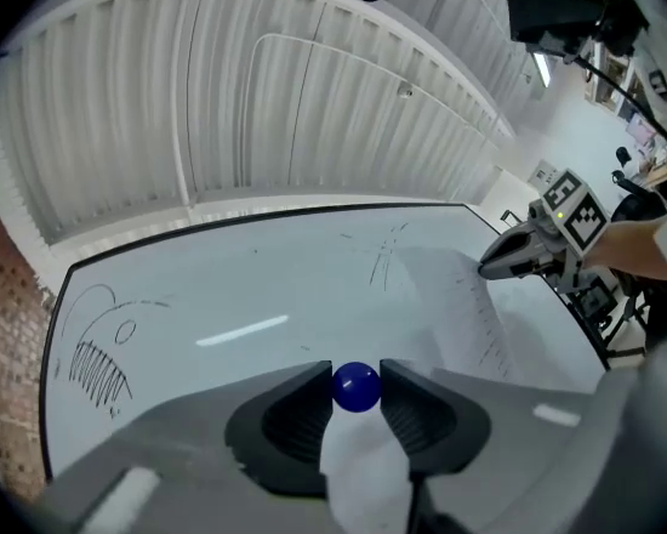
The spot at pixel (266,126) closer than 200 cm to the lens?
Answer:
yes
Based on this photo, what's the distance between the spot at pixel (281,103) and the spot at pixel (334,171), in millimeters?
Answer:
697 mm
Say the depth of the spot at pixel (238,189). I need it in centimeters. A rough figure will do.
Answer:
124 cm
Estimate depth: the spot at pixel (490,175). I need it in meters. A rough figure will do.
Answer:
2.50 m
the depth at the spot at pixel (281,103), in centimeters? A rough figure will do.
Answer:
94 cm
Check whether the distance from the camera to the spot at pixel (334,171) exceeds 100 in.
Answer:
no
